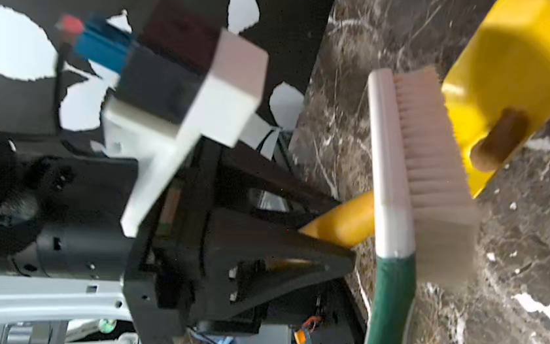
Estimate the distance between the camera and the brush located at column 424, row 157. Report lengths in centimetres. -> About 12.5 cm.
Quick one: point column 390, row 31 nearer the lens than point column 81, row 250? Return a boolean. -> false
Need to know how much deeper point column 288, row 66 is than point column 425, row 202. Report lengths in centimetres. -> Point column 288, row 66 is farther by 57.2 cm.
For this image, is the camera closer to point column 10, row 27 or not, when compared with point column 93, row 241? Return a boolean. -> false
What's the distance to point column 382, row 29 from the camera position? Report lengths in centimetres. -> About 44.3 cm from the camera.
